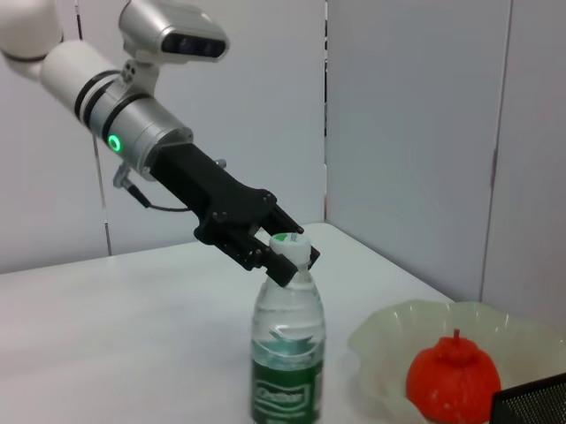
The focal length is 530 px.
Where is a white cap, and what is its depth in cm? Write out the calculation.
Pixel: (287, 256)
Endpoints: (271, 249), (310, 249)
Size in pixels = 310 - 271 = 39 px
Actual size: about 3.3 cm
Distance from the camera = focal length * actual size / size in pixels = 530 * 3.3 / 39 = 44.8 cm
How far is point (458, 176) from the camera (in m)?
0.704
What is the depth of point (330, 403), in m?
0.527
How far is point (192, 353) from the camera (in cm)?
61.4
